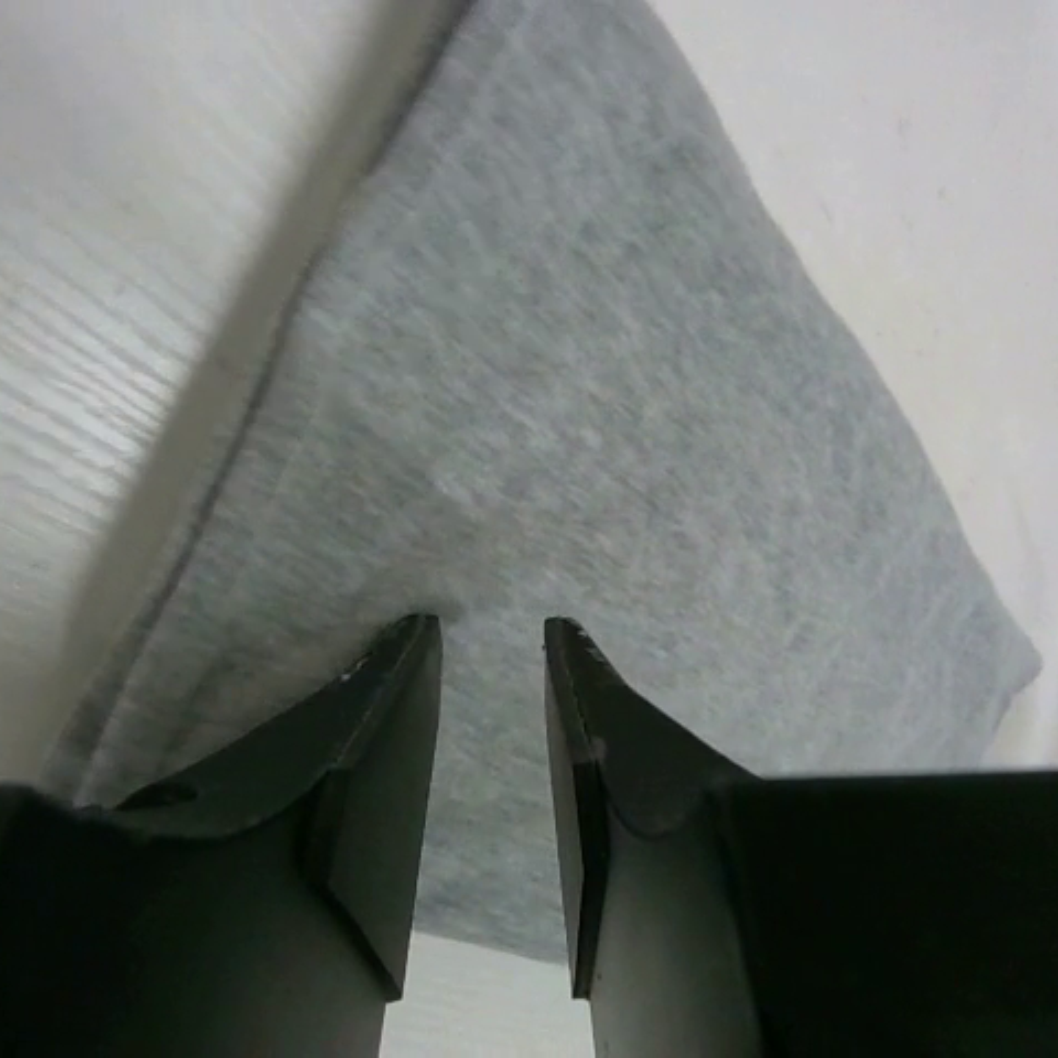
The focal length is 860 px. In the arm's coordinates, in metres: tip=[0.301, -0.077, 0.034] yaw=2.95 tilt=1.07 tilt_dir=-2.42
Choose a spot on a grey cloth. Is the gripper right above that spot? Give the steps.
Grey cloth: at (567, 386)
Spot straight below the gripper: (439, 627)
Error right in the image ≈ 0.030 m
Error up in the image ≈ 0.045 m
Image right, in the arm's axes = (cos(yaw), sin(yaw)) = (cos(2.95), sin(2.95)) = (-0.982, 0.190)
Image up, in the arm's axes = (-sin(yaw), cos(yaw)) = (-0.190, -0.982)
Move = error right × image right + error up × image up = 0.030 × (-0.982, 0.190) + 0.045 × (-0.190, -0.982) = (-0.038, -0.038) m
Target = tip + move = (0.301, -0.077) + (-0.038, -0.038) = (0.263, -0.115) m
Distance to move = √((-0.038)² + (-0.038)²) = 0.054 m
Lined up (within 0.02 m)? 0.054 ≥ 0.02, so no
